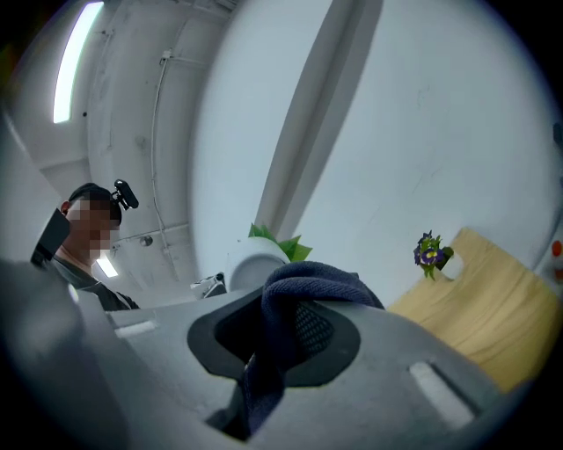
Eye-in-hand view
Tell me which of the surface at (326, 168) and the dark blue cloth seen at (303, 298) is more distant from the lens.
the surface at (326, 168)
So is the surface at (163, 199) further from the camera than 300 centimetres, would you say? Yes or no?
no
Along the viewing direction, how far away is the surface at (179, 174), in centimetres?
about 152.4 centimetres
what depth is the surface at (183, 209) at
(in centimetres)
about 183.1 centimetres
